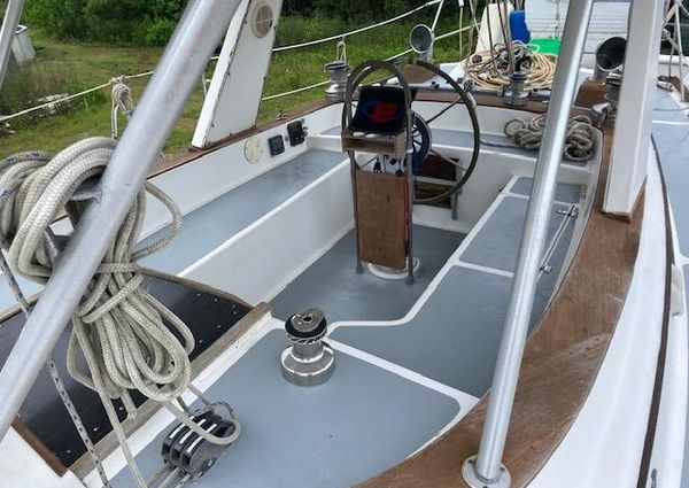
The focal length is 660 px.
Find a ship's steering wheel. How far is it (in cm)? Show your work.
Position in the image: (418, 121)
Edges: (364, 62), (473, 171)
Apparent span = √((473 - 364)² + (171 - 62)²) = 154 px
Actual span ≈ 69.9 cm
Distance = focal length × actual span / apparent span = 660 × 69.9 / 154 = 299.6 cm
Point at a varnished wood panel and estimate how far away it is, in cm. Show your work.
Position in the image: (381, 218)
Edges: (377, 173), (386, 265)
Apparent span = √((386 - 377)² + (265 - 173)²) = 92 px
Actual span ≈ 41.6 cm
Distance = focal length × actual span / apparent span = 660 × 41.6 / 92 = 298.4 cm
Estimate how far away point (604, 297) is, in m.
1.870
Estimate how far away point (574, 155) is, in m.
3.171
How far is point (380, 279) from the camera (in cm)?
317.1
